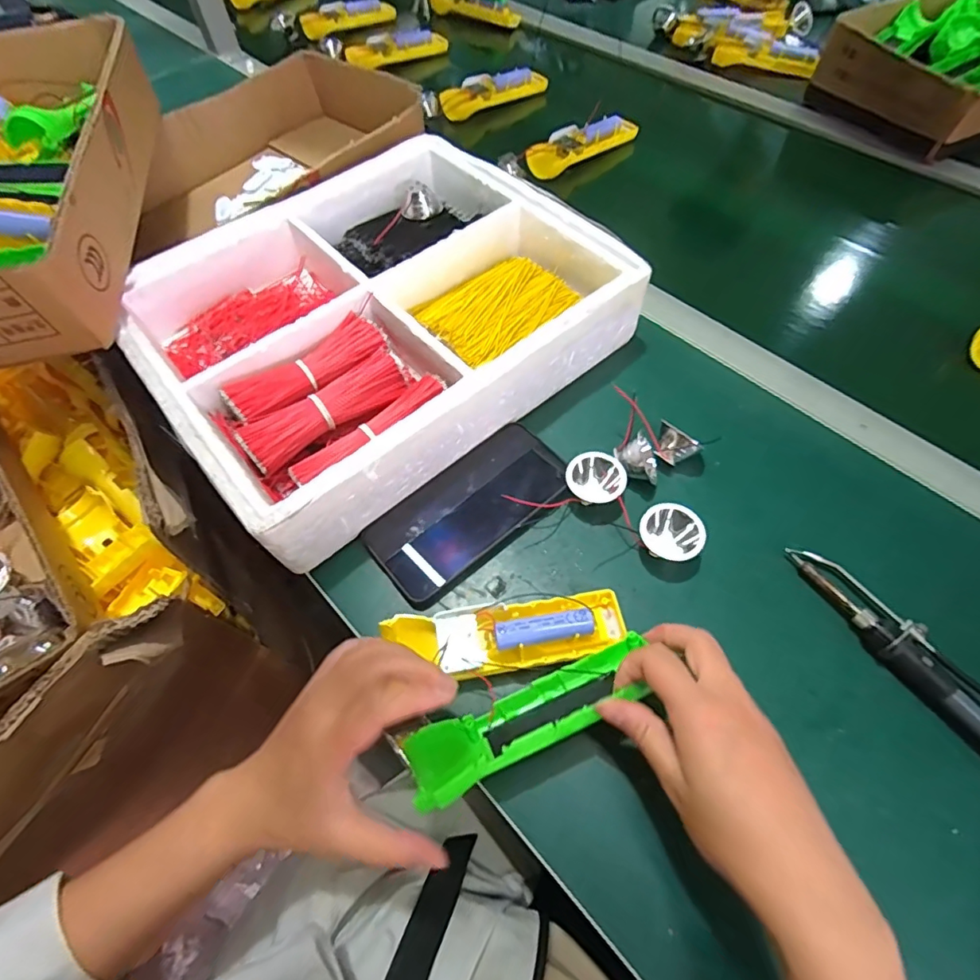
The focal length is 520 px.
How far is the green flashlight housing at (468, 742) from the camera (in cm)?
31.3
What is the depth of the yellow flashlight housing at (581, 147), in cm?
66.9
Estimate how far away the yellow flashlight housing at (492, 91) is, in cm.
74.4
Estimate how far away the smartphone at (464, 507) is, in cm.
41.9
